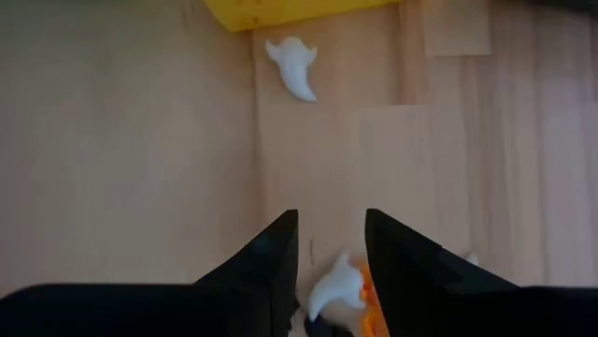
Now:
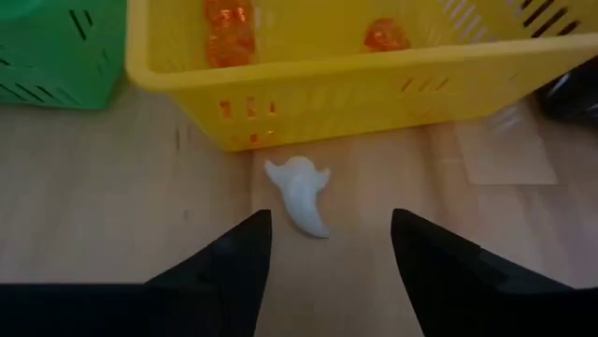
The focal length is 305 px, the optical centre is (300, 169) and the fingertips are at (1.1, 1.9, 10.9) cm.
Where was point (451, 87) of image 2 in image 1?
out of view
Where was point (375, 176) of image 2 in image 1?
[352, 52]
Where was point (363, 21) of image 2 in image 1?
out of view
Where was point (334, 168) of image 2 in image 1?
[320, 46]
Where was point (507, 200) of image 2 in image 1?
[451, 71]
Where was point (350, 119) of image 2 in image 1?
[335, 3]
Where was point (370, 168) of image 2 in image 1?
[349, 45]
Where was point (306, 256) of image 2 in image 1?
[300, 116]
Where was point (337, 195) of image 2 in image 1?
[323, 69]
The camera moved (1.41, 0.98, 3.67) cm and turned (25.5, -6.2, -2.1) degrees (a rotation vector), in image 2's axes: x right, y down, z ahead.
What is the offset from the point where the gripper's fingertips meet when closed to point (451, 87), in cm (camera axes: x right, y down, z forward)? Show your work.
Same point in image 1: out of view, so can't triangulate
Estimated depth ≈ 10.2 cm
Right of the camera = (x − centre x) × depth / focal length = (451 − 300) × 10.2 / 305 = 5.0 cm
Down from the camera = (y − centre y) × depth / focal length = (87 − 169) × 10.2 / 305 = -2.7 cm
Offset = (right, down, depth) − fingertips = (5.0, -2.7, 10.2) − (1.1, 1.9, 10.9) = (3.9, -4.6, -0.7) cm
Between the fingers? no
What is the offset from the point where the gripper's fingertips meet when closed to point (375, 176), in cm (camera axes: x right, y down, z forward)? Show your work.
Same point in image 1: (352, 52)
Lens distortion: small, but the parallax is too slight for a reliable depth
Estimated depth ≈ 12.8 cm
Right of the camera = (x − centre x) × depth / focal length = (375 − 300) × 12.8 / 305 = 3.1 cm
Down from the camera = (y − centre y) × depth / focal length = (176 − 169) × 12.8 / 305 = 0.3 cm
Offset = (right, down, depth) − fingertips = (3.1, 0.3, 12.8) − (1.1, 1.9, 10.9) = (2.0, -1.6, 1.9) cm
Between the fingers? no
